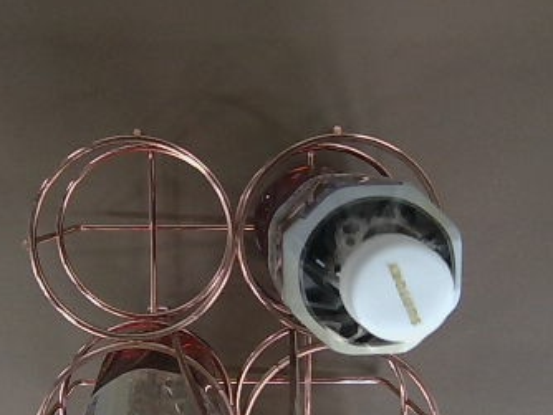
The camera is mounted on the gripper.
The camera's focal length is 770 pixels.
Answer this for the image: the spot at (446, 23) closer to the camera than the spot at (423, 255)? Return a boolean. false
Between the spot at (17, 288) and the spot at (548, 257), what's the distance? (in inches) 12.0 in
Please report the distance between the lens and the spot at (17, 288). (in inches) 17.5 in
